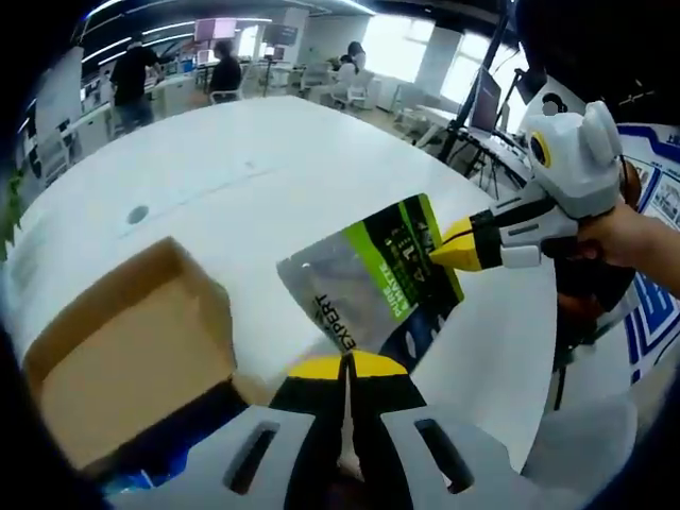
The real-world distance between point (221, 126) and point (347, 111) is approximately 335.1cm.
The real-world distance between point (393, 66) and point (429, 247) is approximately 517.9cm.
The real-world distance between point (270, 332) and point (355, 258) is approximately 10.4cm.
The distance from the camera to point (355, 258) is 14.5cm.
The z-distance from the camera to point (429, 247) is 19.1cm.
